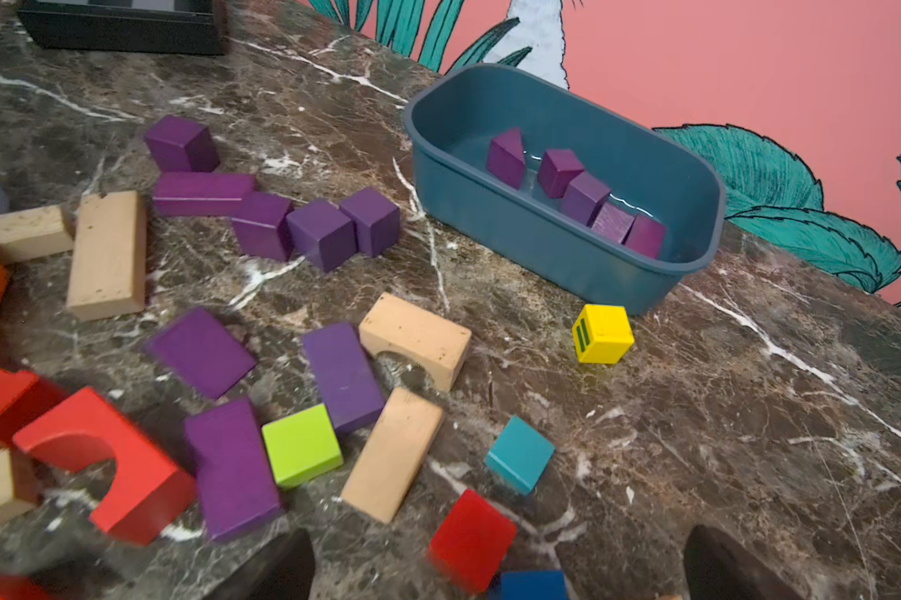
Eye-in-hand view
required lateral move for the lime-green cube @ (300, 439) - left
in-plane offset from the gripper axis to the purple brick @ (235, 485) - left 118 mm, down 49 mm
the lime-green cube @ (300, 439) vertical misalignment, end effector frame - down 43 mm
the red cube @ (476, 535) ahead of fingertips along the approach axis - 54 mm
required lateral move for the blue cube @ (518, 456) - right
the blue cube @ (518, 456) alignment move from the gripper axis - right 13 mm, down 63 mm
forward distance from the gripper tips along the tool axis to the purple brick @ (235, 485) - 65 mm
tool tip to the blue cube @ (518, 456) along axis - 99 mm
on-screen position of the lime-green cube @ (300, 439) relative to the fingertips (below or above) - above
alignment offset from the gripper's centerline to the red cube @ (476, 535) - left 8 mm, down 64 mm
